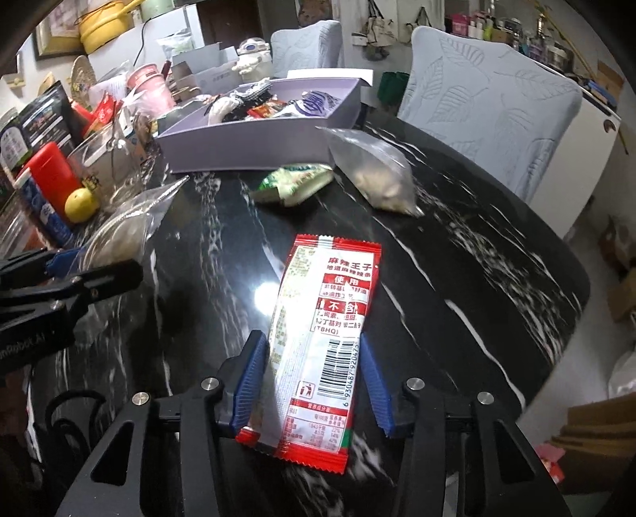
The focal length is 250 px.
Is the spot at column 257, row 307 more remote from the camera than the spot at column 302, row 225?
No.
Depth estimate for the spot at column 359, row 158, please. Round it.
The spot at column 359, row 158 sits about 17 centimetres away.
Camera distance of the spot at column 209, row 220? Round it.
About 20 centimetres from the camera.
